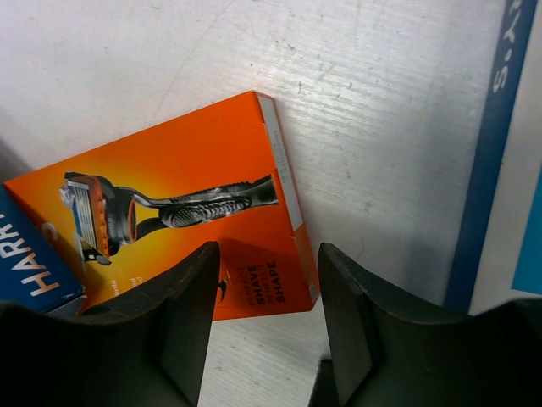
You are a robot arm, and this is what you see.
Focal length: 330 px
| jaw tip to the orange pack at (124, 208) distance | 3 inches |
